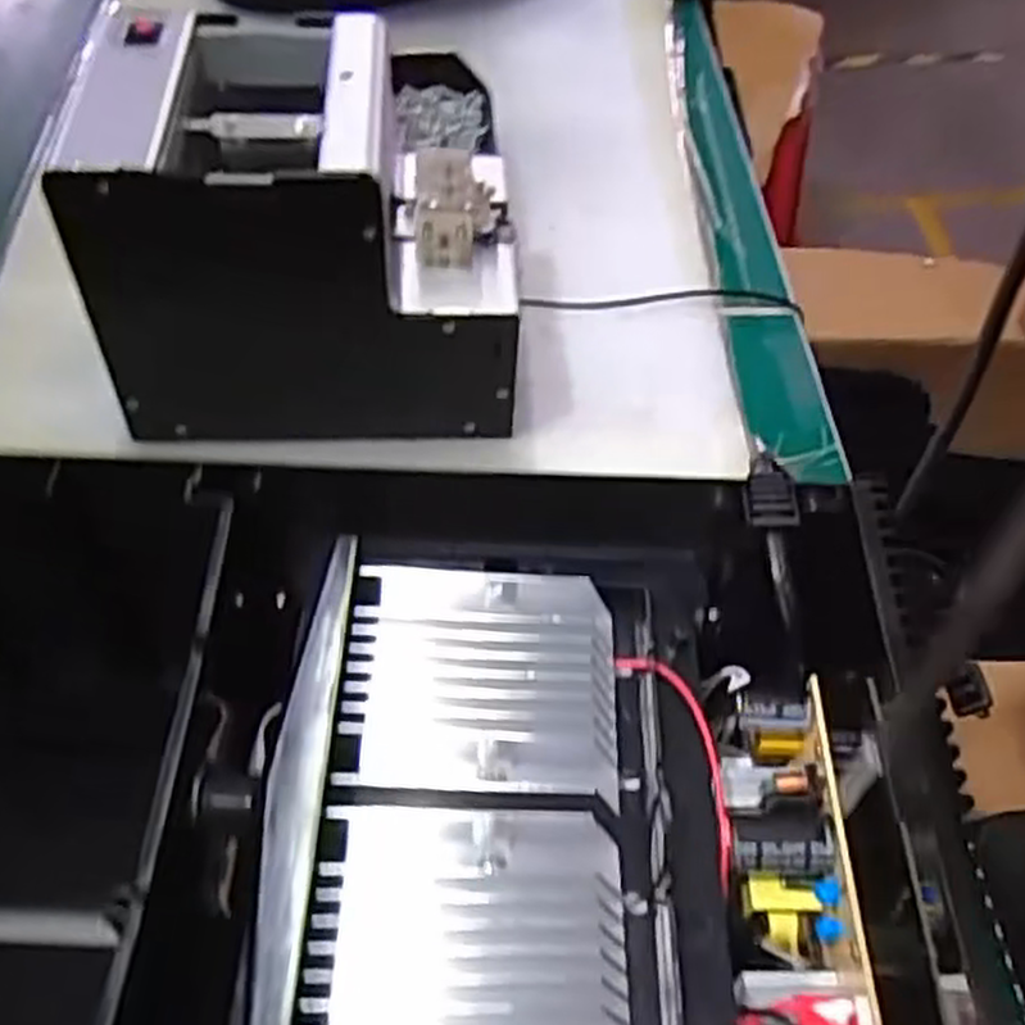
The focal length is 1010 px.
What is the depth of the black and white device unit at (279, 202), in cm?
46.3
